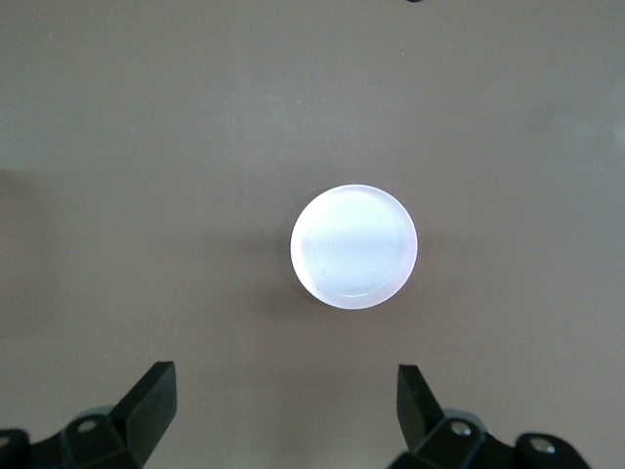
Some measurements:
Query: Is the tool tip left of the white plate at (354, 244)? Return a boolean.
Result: True
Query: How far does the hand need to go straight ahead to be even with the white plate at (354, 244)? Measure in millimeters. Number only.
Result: 407
